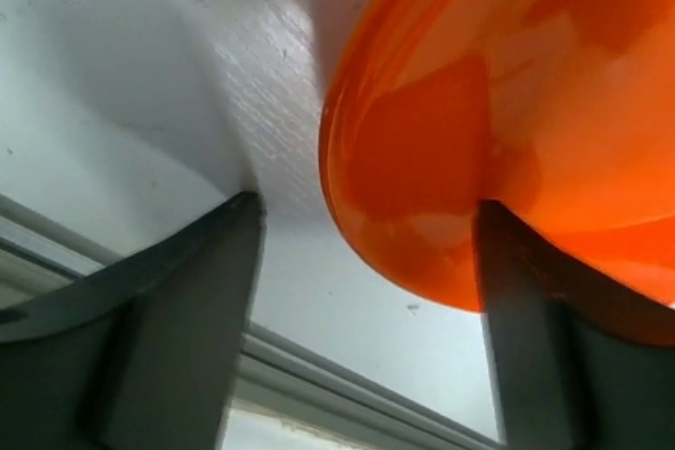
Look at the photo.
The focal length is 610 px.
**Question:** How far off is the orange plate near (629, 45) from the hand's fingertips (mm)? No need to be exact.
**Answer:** 70 mm

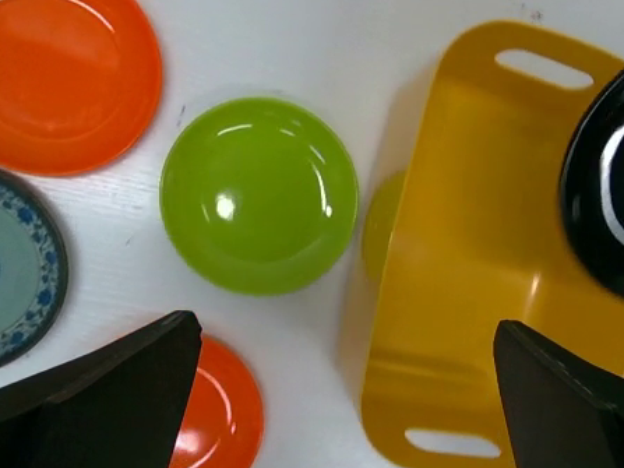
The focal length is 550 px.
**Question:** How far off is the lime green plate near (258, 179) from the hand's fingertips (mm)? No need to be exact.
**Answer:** 303 mm

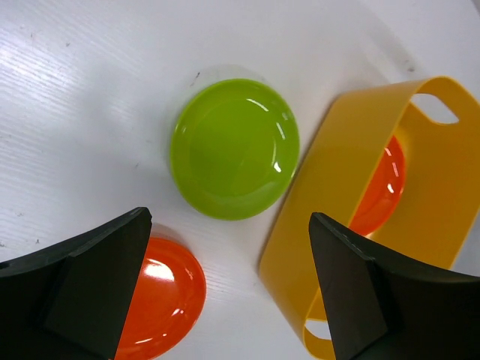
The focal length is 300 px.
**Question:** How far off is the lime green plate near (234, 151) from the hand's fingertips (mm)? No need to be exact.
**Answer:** 179 mm

